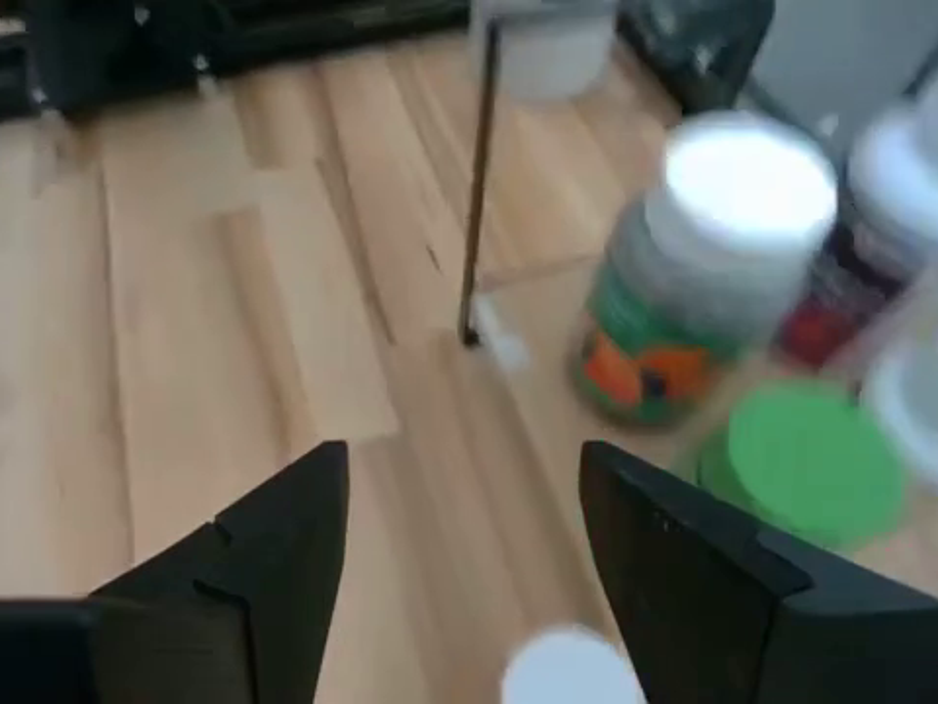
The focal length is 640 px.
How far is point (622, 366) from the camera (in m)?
0.229
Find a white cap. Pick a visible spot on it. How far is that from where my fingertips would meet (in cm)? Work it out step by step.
Where the fingertips would meet: at (474, 464), depth ≈ 10.9 cm
White cap: at (743, 198), depth ≈ 17.9 cm
Ahead = object depth − fingertip depth = 17.9 − 10.9 = 7.0 cm
Right of the fingertips ≈ 8.3 cm
Down from the fingertips ≈ -6.3 cm
Total distance = √(ahead² + right² + down²) = √(7.0² + 8.3² + (-6.3)²) = 12.6 cm
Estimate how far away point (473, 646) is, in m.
0.265
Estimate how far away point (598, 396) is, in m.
0.254
